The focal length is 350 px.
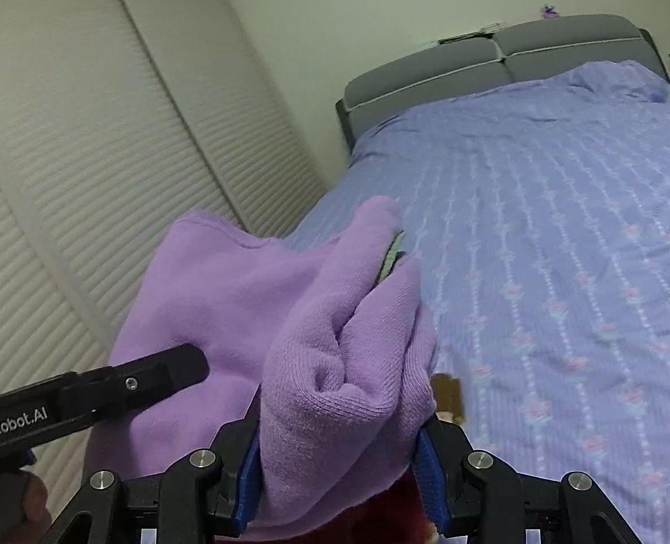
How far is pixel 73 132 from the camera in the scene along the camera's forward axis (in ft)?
3.105

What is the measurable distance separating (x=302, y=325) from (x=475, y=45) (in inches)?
76.29

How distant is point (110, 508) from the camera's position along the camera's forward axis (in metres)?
0.051

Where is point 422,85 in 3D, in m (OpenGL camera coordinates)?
(0.442, 0.965, -1.584)

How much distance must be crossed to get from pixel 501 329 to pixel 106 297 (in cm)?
114.1

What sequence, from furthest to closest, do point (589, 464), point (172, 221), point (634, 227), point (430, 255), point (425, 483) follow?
point (172, 221), point (430, 255), point (634, 227), point (589, 464), point (425, 483)

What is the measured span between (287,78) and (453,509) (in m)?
2.404

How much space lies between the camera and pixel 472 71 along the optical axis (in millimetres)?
1453

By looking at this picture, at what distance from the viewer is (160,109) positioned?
130.9 centimetres

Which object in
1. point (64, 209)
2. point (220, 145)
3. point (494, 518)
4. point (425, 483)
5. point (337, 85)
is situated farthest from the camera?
point (337, 85)

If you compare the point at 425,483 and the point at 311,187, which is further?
the point at 311,187

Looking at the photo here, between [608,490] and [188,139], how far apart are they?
1733mm

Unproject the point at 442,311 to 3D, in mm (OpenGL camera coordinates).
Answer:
(138, -50, -434)

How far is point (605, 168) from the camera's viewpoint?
530 millimetres

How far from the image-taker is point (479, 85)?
4.738 feet

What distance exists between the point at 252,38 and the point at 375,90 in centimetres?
98.3

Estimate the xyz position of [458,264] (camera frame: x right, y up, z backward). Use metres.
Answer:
(0.184, 0.012, -0.503)

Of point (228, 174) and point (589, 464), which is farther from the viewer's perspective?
point (228, 174)

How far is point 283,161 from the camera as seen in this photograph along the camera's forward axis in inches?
80.72

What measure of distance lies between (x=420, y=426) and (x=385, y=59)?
2.163m

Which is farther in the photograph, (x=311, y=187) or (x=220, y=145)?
(x=311, y=187)

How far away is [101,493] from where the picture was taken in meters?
0.055

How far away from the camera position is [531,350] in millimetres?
318
